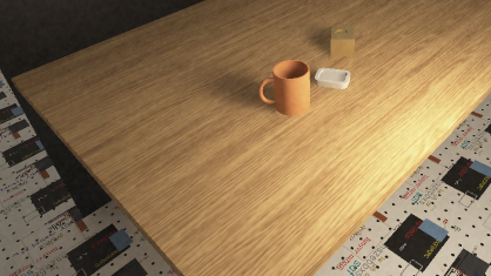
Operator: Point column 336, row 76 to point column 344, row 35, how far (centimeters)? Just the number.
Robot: 14.2
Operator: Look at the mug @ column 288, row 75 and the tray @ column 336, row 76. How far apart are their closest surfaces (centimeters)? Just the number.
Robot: 5.7
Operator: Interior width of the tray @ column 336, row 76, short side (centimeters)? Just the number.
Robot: 4.5
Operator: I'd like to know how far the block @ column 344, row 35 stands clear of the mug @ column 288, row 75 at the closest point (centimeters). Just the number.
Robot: 19.8
